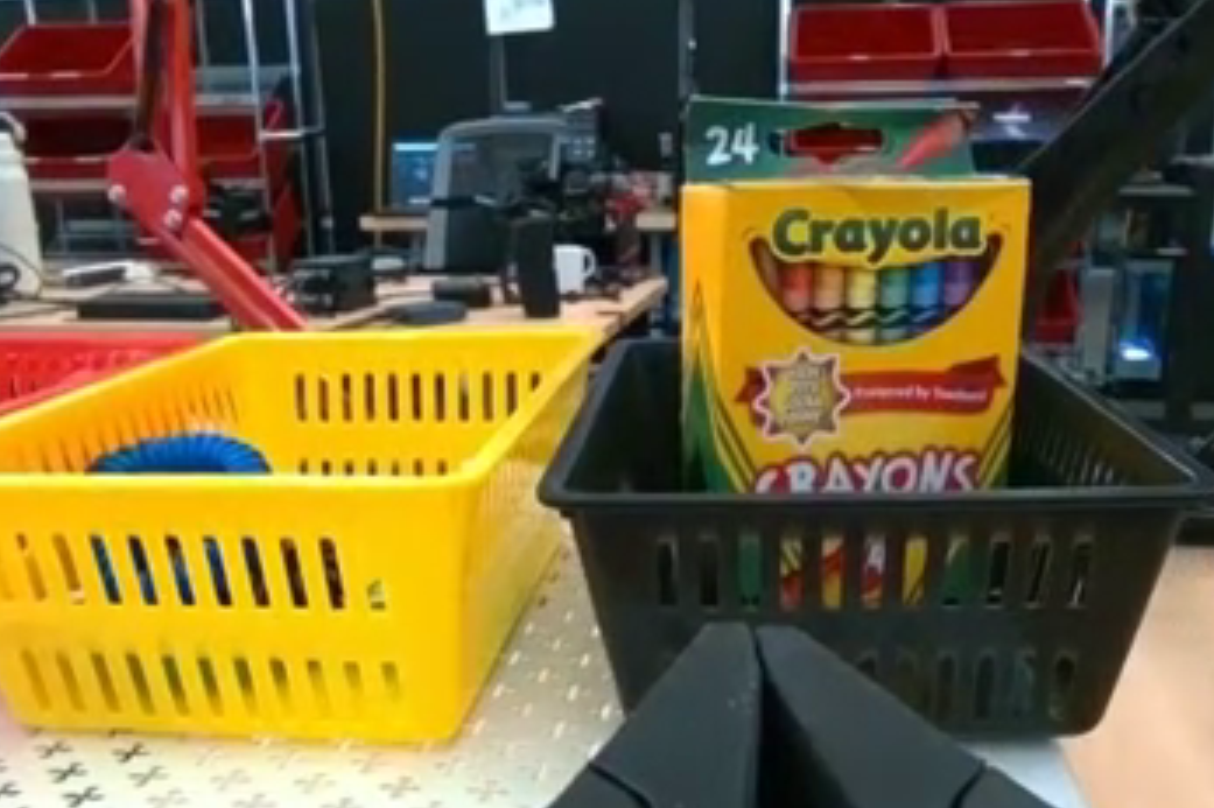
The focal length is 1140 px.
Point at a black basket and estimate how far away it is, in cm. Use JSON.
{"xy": [998, 648], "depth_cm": 20.1}
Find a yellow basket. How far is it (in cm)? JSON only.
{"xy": [288, 603], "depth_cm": 20.0}
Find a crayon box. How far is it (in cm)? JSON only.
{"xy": [858, 274], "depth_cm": 24.1}
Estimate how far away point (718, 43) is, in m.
4.422
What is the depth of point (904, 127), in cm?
26.4
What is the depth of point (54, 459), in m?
0.244
